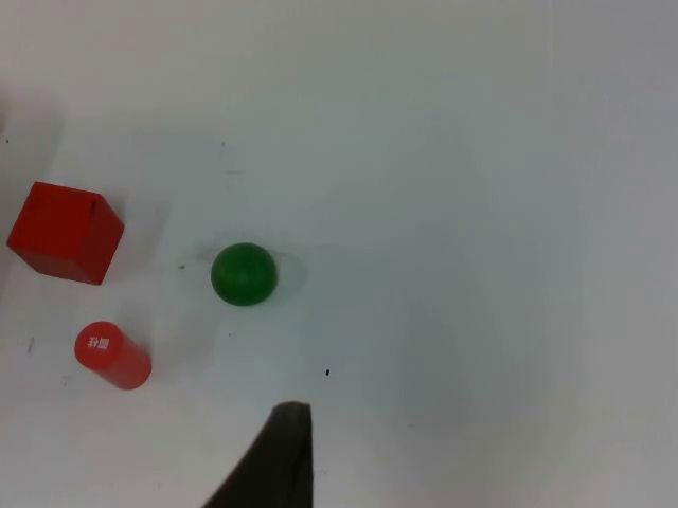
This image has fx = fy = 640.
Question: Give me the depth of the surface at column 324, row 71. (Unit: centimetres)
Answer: About 53.7 cm.

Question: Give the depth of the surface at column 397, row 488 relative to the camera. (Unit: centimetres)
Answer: About 40.0 cm.

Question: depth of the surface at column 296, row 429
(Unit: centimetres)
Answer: About 10.3 cm.

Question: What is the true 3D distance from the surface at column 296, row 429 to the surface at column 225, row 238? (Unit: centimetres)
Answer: About 38.3 cm.

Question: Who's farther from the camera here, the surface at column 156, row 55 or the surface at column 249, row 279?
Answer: The surface at column 156, row 55.

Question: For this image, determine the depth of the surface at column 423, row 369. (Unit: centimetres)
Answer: About 43.1 cm.

